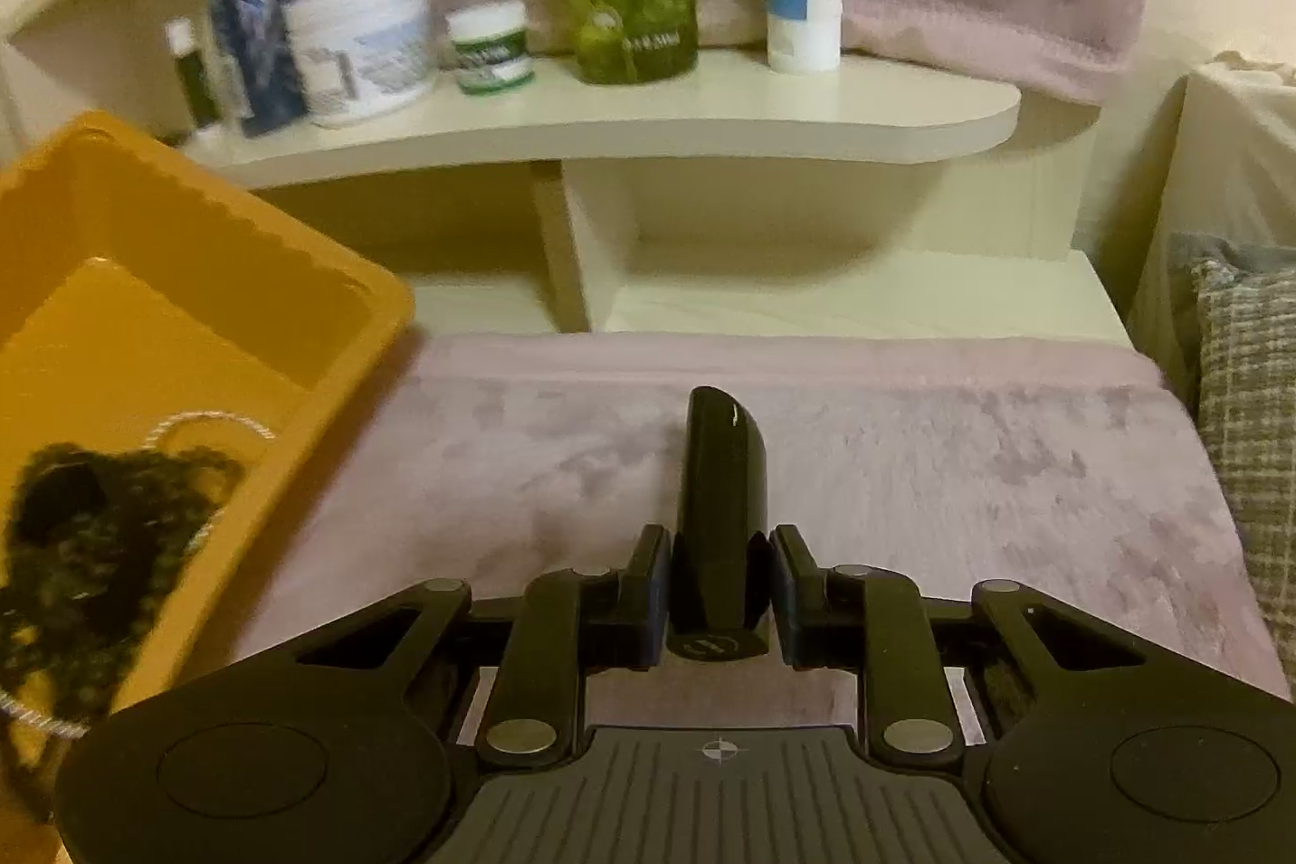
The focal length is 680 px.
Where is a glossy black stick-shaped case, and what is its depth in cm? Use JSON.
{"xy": [721, 478], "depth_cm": 14.7}
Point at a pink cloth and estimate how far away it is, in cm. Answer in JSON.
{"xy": [948, 469], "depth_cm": 20.9}
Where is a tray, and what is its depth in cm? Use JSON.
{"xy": [214, 261], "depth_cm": 22.5}
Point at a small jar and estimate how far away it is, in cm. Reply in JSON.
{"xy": [486, 45], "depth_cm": 22.4}
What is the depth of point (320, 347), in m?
0.241
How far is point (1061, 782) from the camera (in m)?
0.046
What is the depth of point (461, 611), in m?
0.081
